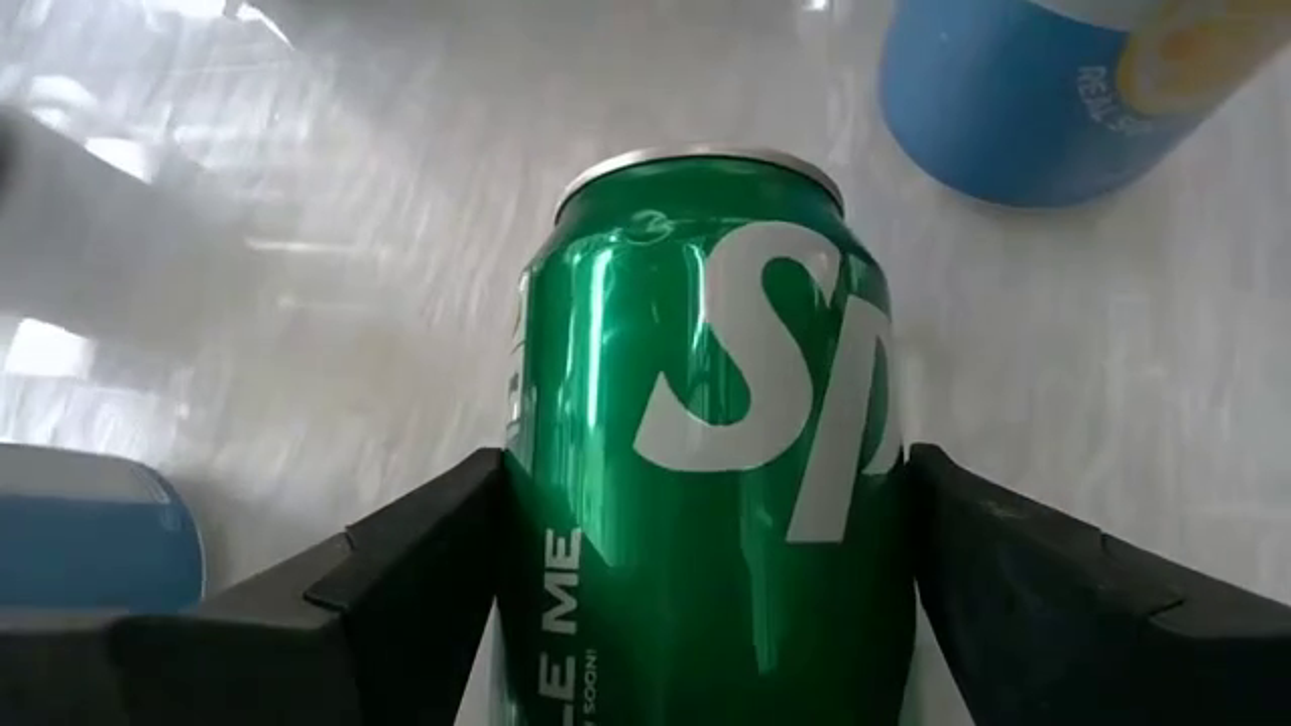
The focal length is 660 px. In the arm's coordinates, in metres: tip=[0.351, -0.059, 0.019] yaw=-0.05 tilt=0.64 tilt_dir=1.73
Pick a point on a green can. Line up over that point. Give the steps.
Green can: pixel (707, 464)
Spot straight below the gripper: (710, 483)
Error right in the picture ≈ 0.001 m
Error up in the picture ≈ -0.001 m
Picture right, in the arm's axes = (cos(yaw), sin(yaw)) = (cos(-0.05), sin(-0.05)) = (0.999, -0.050)
Picture up, in the arm's axes = (-sin(yaw), cos(yaw)) = (0.050, 0.999)
Move = error right · picture right + error up · picture up = 0.001 · (0.999, -0.050) + (-0.001) · (0.050, 0.999) = (0.001, -0.001) m
Goal = tip + move = (0.351, -0.059) + (0.001, -0.001) = (0.352, -0.060) m
Distance to move = √(0.001² + (-0.001)²) = 0.001 m
Lined up already (within 0.02 m)? 0.001 < 0.02, so yes
